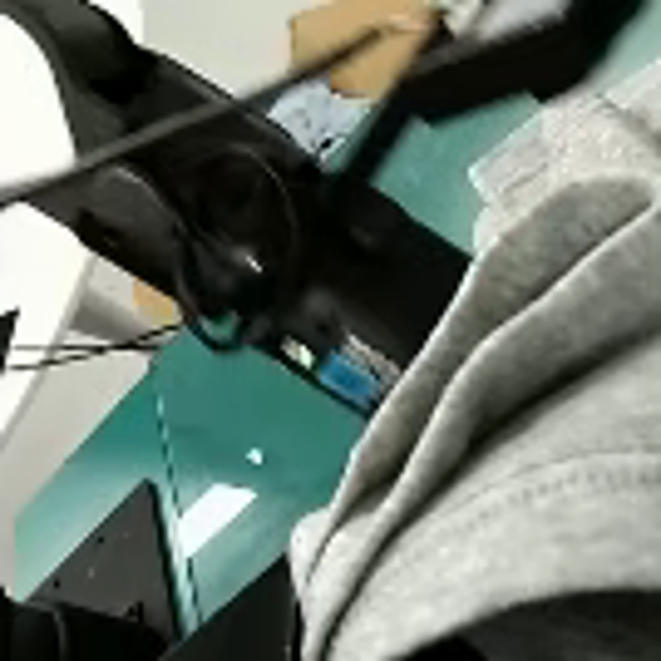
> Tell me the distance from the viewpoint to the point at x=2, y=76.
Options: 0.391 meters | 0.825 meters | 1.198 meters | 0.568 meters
0.391 meters
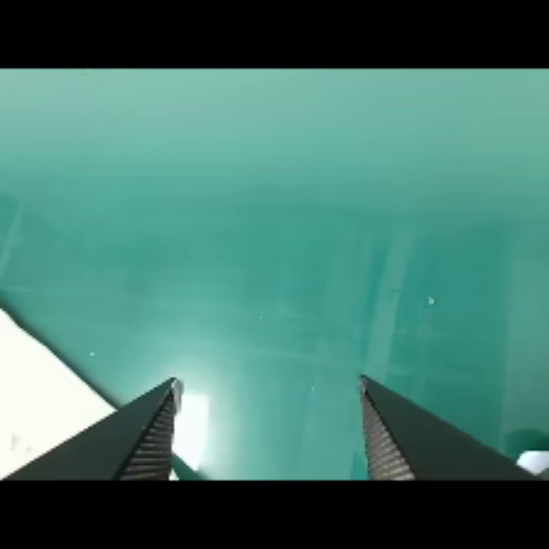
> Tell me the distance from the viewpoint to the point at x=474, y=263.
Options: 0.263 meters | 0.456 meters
0.456 meters
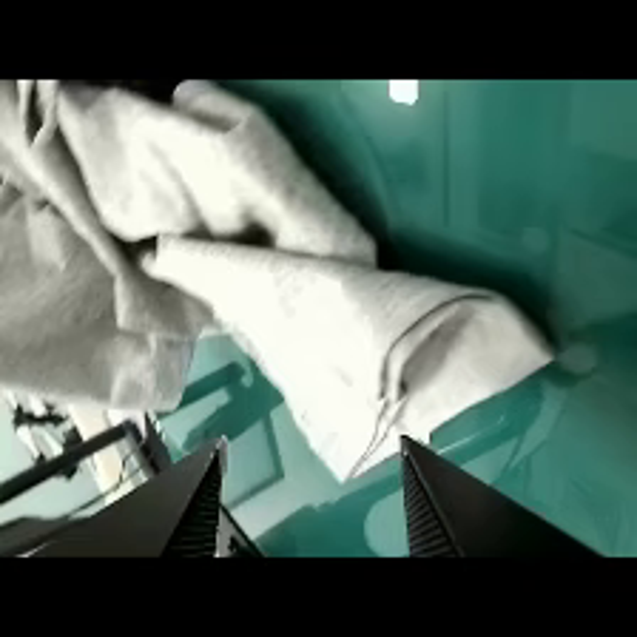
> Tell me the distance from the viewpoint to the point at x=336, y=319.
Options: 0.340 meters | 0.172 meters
0.172 meters
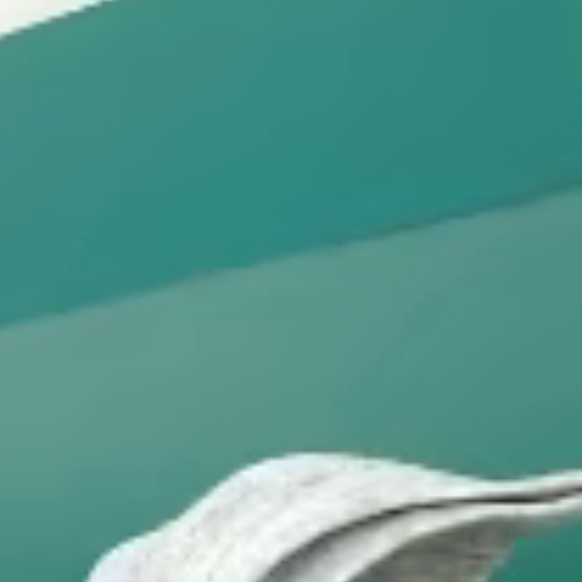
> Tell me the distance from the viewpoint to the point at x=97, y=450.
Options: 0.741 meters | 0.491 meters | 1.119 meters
0.741 meters
